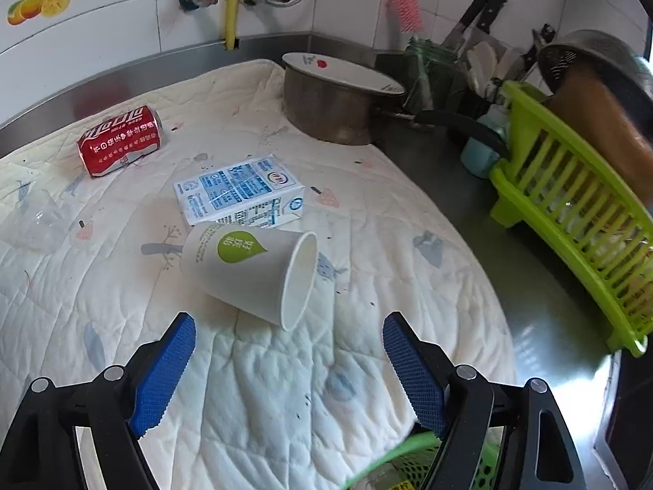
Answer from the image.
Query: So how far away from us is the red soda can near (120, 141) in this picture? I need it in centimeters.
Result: 29.1 centimeters
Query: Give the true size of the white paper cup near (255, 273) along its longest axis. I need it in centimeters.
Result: 10.2 centimeters
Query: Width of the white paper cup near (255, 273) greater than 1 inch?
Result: Yes
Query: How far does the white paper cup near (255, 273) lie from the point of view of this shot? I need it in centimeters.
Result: 16.7 centimeters
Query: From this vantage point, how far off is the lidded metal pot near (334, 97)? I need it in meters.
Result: 0.326 meters
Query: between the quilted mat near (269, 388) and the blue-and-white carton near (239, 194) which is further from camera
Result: The blue-and-white carton
